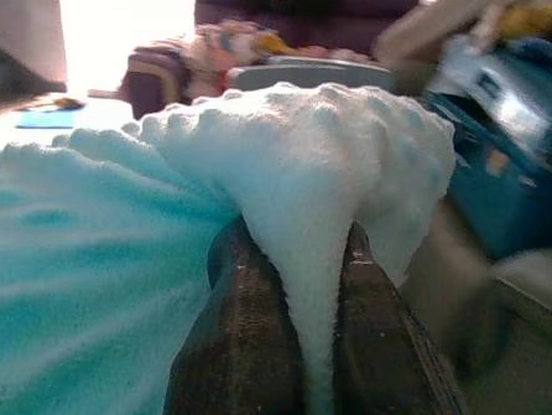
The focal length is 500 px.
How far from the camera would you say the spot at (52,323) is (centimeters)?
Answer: 9.4 centimeters.
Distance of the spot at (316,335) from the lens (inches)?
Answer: 2.6 inches, roughly.
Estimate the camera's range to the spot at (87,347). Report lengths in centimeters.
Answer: It's 9.2 centimeters away.
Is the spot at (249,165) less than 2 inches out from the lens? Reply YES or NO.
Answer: NO
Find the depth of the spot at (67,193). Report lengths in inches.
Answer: 5.0 inches from the camera.
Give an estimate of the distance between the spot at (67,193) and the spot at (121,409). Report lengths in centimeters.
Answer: It's about 6.4 centimeters.
